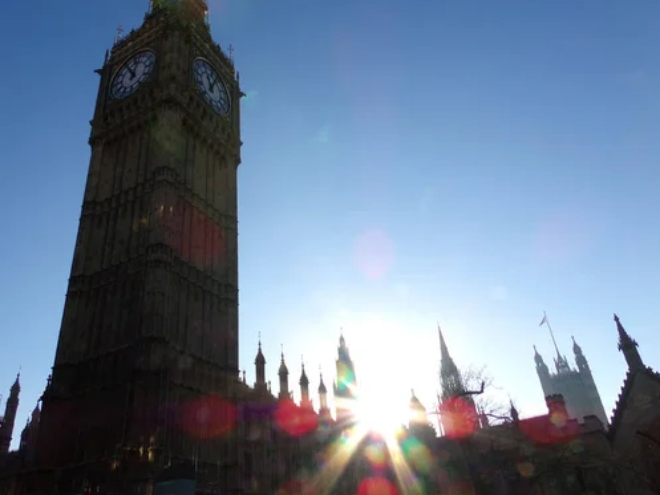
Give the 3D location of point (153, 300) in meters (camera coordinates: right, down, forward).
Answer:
(-11.53, 3.47, 32.02)

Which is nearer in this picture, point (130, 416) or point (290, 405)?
point (130, 416)

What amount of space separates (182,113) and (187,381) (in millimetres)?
22206

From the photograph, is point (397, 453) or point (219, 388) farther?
point (397, 453)

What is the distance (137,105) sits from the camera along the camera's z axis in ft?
140

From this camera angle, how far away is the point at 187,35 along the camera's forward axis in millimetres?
46205

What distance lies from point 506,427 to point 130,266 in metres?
31.8

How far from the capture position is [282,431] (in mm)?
47484

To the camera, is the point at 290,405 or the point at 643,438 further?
the point at 290,405

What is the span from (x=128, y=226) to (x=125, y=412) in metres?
14.4

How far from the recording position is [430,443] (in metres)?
57.7

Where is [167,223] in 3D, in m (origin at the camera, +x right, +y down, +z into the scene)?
(-11.53, -1.68, 35.12)

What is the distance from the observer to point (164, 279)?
3297 centimetres

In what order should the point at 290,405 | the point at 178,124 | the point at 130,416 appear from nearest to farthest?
1. the point at 130,416
2. the point at 178,124
3. the point at 290,405

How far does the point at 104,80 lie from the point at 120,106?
6.51 meters

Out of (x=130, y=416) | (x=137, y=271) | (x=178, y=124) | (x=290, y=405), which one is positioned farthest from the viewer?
(x=290, y=405)

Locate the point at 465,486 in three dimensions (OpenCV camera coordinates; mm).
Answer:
(5746, 10207, 21418)

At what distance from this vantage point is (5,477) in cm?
4552

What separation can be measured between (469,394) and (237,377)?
59.7ft

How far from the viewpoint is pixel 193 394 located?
3176 cm

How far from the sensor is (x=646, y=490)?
34.2m

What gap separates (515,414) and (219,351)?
20.3 meters

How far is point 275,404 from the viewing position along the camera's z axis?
48.7 metres
